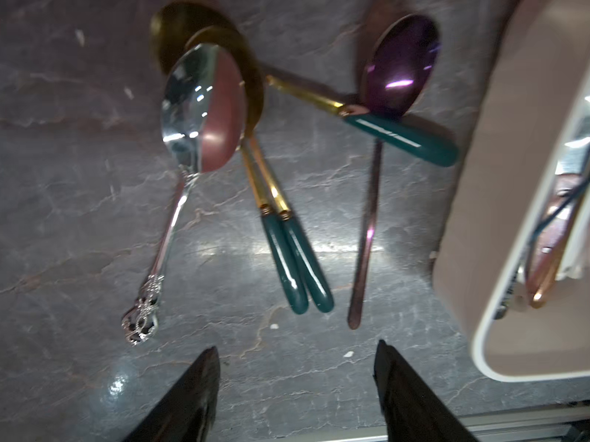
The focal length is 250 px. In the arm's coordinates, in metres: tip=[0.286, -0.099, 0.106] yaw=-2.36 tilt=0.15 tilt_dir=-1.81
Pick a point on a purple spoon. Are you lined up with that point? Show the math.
Purple spoon: at (400, 65)
Going straight down, the gripper lands at: (283, 248)
Error right in the image ≈ 0.061 m
Error up in the image ≈ 0.103 m
Image right, in the arm's axes = (cos(yaw), sin(yaw)) = (cos(-2.36), sin(-2.36)) = (-0.710, -0.704)
Image up, in the arm's axes = (-sin(yaw), cos(yaw)) = (0.704, -0.710)
Move = error right · image right + error up · image up = 0.061 · (-0.710, -0.704) + 0.103 · (0.704, -0.710) = (0.029, -0.116) m
New position = tip + move = (0.286, -0.099) + (0.029, -0.116) = (0.315, -0.215) m
Length of the move = √(0.029² + (-0.116)²) = 0.120 m
Lined up (within 0.02 m)? 0.120 ≥ 0.02, so no
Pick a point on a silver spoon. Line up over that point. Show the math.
Silver spoon: at (185, 126)
Going straight down, the gripper lands at: (283, 248)
Error right in the image ≈ -0.047 m
Error up in the image ≈ 0.076 m
Image right, in the arm's axes = (cos(yaw), sin(yaw)) = (cos(-2.36), sin(-2.36)) = (-0.710, -0.704)
Image up, in the arm's axes = (-sin(yaw), cos(yaw)) = (0.704, -0.710)
Move = error right · image right + error up · image up = -0.047 · (-0.710, -0.704) + 0.076 · (0.704, -0.710) = (0.087, -0.021) m
New position = tip + move = (0.286, -0.099) + (0.087, -0.021) = (0.373, -0.120) m
Length of the move = √(0.087² + (-0.021)²) = 0.089 m
Lined up before moving (within 0.02 m)? 0.089 ≥ 0.02, so no
